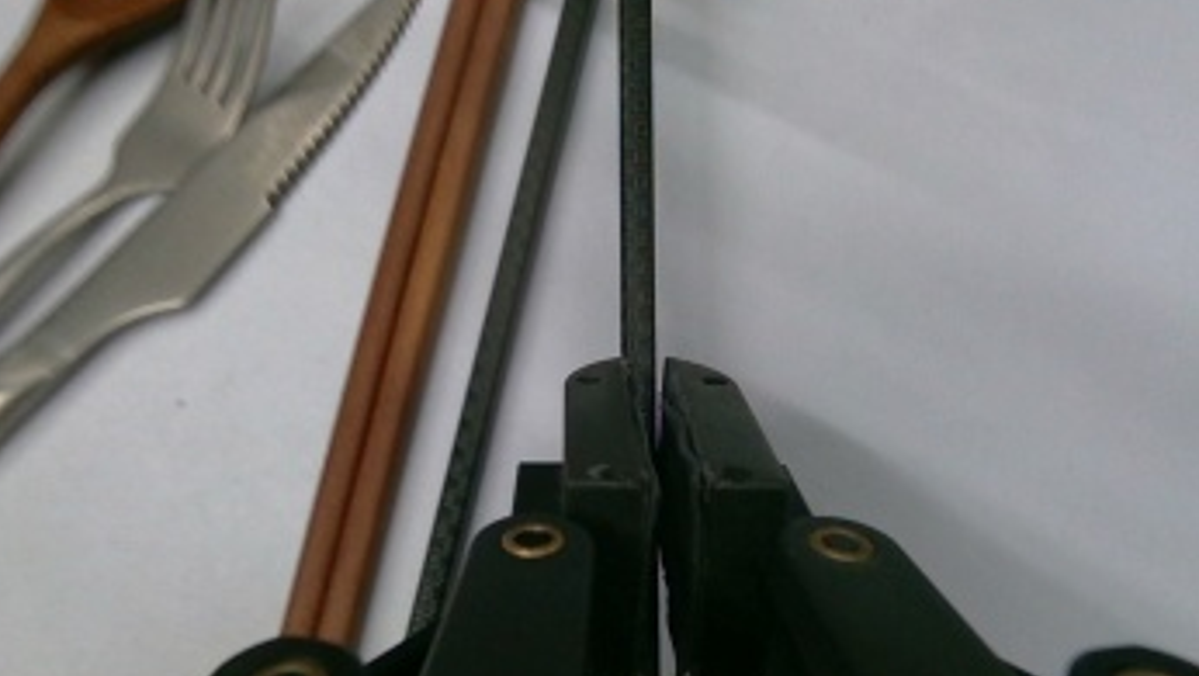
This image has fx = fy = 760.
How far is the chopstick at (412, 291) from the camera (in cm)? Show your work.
True span ≈ 1.2 cm
Edges: (376, 282), (440, 299)
Span in pixels = √((440 − 376)² + (299 − 282)²) = 66 px
Depth = focal length × true span / span in pixels = 760 × 1.2 / 66 = 13.8 cm
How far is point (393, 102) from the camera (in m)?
0.156
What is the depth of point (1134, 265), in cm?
12.8
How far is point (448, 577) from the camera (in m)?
0.121
